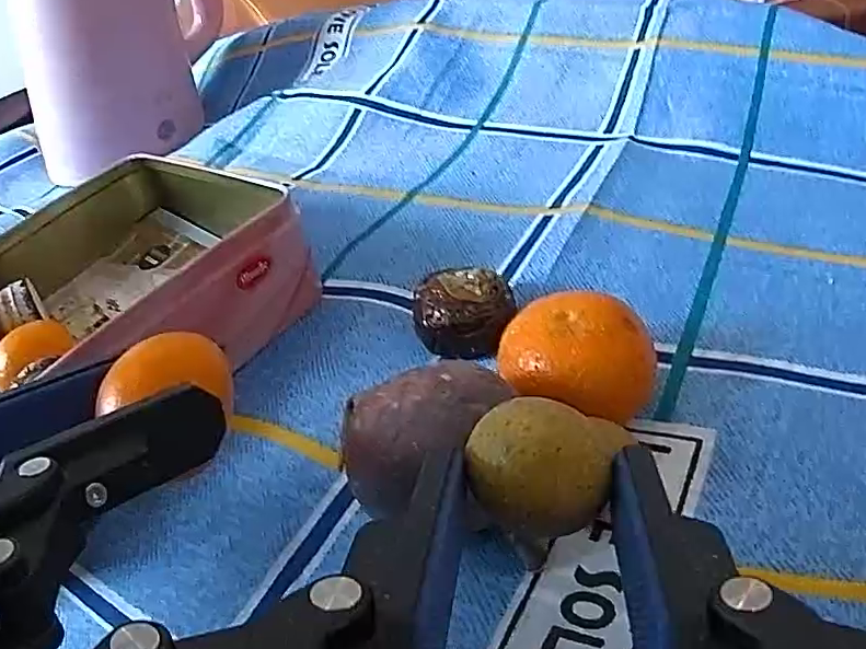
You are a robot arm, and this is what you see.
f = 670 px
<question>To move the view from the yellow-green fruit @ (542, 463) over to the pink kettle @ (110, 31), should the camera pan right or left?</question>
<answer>Left.</answer>
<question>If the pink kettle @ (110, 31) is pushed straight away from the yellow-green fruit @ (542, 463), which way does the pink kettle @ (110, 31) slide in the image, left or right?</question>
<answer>Left.</answer>
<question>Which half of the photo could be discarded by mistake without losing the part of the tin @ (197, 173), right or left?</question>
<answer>Right.</answer>
